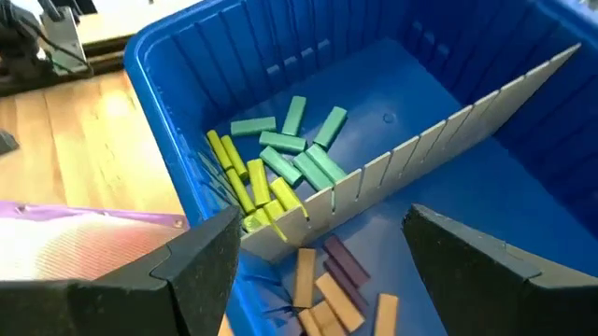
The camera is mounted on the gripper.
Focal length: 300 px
Query: Along the tool's pointing axis, how far past the tip is the purple block at (x=331, y=266)? Round it.
Result: 24 centimetres.
Query: How far should you strafe to line up with the purple block at (x=331, y=266)? Round it.
Result: Right: 3 centimetres.
Query: In the wrist camera image, does the gripper need to move up or down to point straight at the purple block at (x=331, y=266)?
Result: Down.
